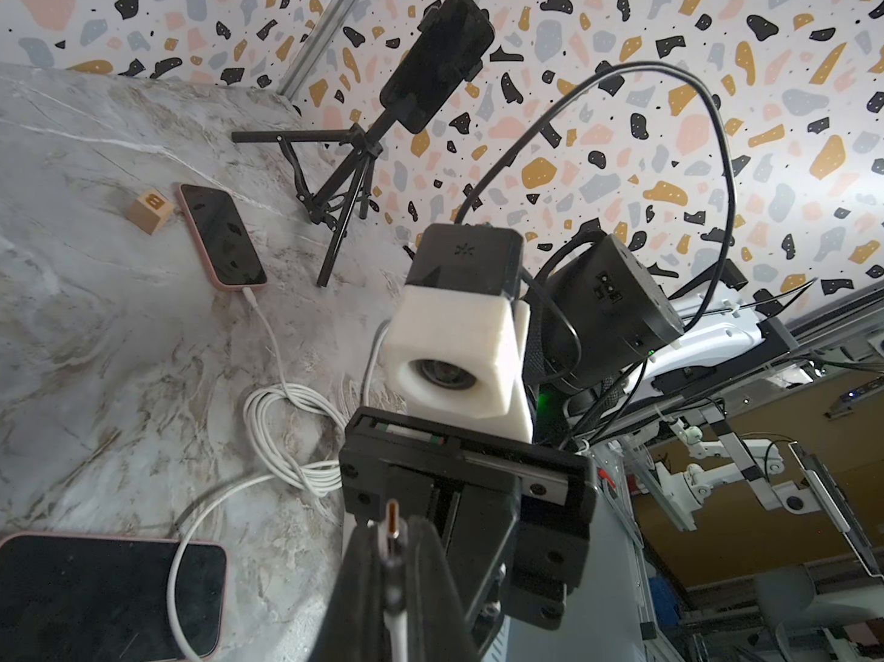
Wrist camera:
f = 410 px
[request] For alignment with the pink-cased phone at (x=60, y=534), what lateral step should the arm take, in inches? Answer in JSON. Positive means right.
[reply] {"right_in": -8.7}
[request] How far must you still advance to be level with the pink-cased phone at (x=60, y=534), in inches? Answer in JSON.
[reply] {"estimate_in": 4.6}
